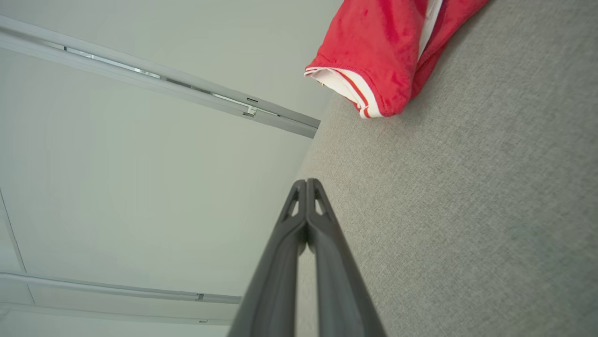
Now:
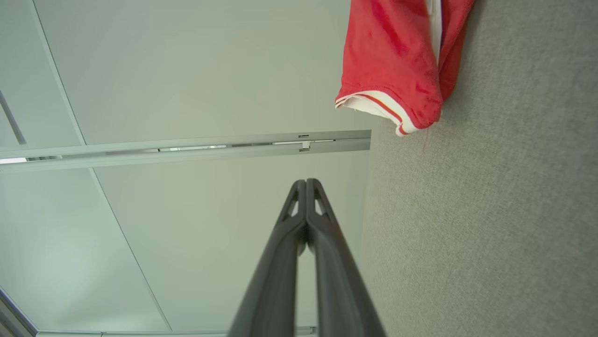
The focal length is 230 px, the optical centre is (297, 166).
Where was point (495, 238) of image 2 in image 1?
[410, 228]
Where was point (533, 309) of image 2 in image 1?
[424, 290]
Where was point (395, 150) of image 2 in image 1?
[344, 137]
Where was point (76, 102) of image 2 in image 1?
out of view
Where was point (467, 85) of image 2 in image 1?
[432, 93]
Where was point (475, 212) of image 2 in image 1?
[400, 203]
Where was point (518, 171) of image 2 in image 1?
[449, 175]
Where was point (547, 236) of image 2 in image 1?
[454, 231]
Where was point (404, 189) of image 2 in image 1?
[340, 174]
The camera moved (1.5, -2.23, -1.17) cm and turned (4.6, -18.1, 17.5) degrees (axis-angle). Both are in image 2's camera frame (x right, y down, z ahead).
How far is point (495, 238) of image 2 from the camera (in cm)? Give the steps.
In image 1: (410, 228)
Lens distortion: too large to triangulate
Depth by eye ~ 13.5 cm
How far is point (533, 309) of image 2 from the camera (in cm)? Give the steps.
In image 1: (424, 290)
Lens distortion: too large to triangulate
Depth by eye ~ 11.5 cm
